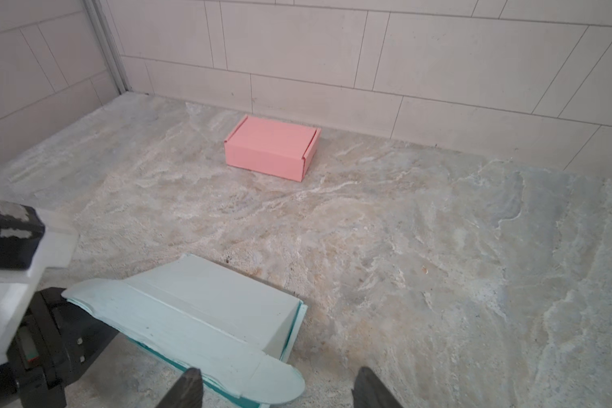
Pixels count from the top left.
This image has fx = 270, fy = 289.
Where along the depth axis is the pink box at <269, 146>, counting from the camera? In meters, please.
The pink box at <269, 146> sits about 0.476 meters away.
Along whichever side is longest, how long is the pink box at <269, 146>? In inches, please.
I'd guess 6.4 inches.
